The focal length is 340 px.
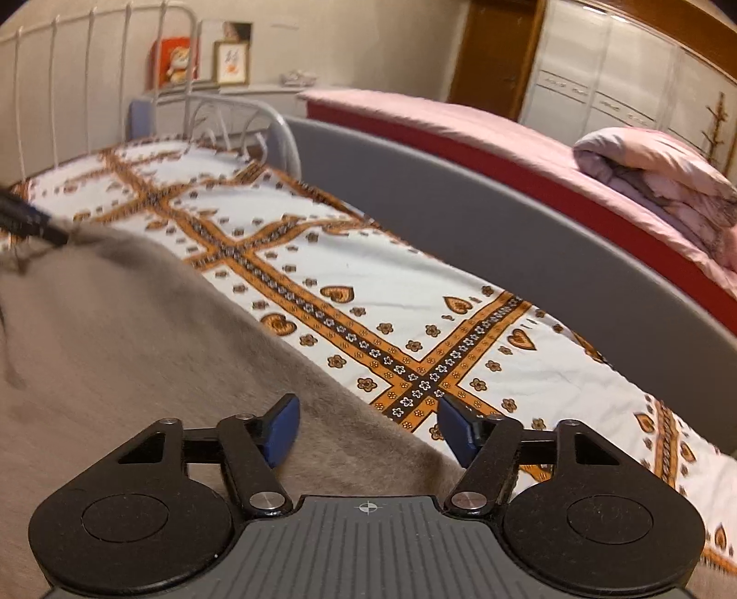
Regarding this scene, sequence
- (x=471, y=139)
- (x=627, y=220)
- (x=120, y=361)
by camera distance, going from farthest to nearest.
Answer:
(x=471, y=139), (x=627, y=220), (x=120, y=361)

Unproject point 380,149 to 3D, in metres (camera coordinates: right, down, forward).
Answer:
(0.026, -0.446, 0.832)

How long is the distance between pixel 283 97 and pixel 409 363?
7.592 ft

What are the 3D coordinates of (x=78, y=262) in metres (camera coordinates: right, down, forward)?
(-0.251, -0.048, 0.212)

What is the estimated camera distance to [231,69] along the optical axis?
5.804ft

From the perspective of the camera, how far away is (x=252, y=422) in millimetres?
88

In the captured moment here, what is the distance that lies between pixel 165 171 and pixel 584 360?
546 mm

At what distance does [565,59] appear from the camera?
7.038 ft

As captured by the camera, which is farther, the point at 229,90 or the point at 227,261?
the point at 229,90

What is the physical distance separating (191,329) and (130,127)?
7.373ft

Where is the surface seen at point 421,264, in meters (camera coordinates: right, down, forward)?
(0.045, -0.047, 0.294)

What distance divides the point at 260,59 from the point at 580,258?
252.8 centimetres

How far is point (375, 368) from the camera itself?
0.196 m

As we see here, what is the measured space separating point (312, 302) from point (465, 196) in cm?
62.4

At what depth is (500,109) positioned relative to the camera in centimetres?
291.4

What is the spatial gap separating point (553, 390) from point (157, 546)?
0.226 metres

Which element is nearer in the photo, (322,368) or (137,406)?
(137,406)

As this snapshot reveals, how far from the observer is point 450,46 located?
3012 millimetres

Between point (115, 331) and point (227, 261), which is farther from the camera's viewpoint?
point (227, 261)

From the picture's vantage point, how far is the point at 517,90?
2690mm

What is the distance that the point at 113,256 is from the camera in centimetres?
22.6

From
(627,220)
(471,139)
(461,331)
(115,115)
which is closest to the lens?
(461,331)

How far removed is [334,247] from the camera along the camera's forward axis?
0.948 ft
